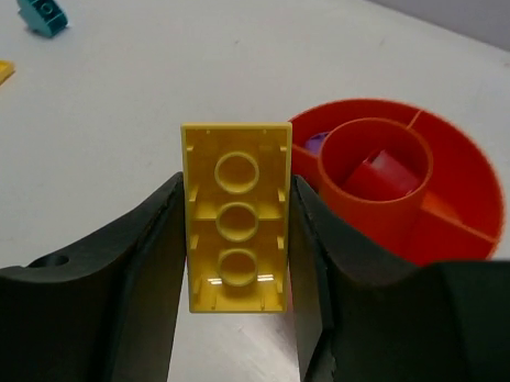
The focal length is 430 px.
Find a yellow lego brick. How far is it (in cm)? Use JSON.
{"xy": [236, 218], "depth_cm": 13.3}
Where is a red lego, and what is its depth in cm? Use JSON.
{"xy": [385, 173], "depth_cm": 24.5}
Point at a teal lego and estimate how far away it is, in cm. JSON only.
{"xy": [41, 9], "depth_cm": 57.2}
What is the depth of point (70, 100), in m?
0.497
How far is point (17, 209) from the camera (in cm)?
39.7
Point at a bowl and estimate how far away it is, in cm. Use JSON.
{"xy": [477, 198], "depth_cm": 27.5}
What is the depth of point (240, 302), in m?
0.134
